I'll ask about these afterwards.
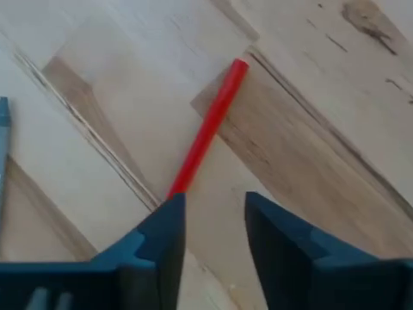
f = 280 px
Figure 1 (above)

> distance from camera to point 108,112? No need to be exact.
~138 mm
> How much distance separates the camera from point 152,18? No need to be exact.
~131 mm
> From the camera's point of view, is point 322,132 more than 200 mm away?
nope
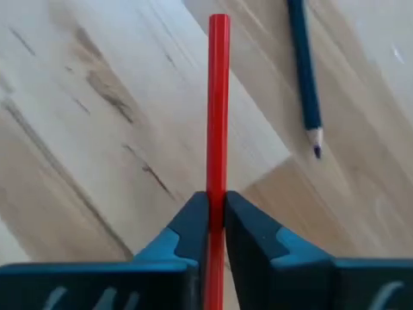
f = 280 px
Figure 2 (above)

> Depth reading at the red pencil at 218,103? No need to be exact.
~100 mm
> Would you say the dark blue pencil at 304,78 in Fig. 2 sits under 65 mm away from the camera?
nope
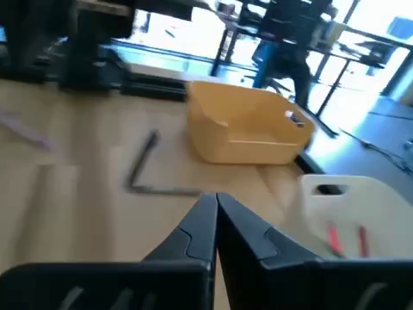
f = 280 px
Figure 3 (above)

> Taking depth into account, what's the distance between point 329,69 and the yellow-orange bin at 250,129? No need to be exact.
~3521 mm
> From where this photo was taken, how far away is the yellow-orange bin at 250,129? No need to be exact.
~548 mm
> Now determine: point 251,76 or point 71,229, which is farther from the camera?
point 251,76
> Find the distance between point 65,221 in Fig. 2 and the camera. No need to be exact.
~129 mm
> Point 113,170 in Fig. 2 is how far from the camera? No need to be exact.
~128 mm
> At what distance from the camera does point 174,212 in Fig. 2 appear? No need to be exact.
~128 mm
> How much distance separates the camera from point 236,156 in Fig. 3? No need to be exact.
~430 mm
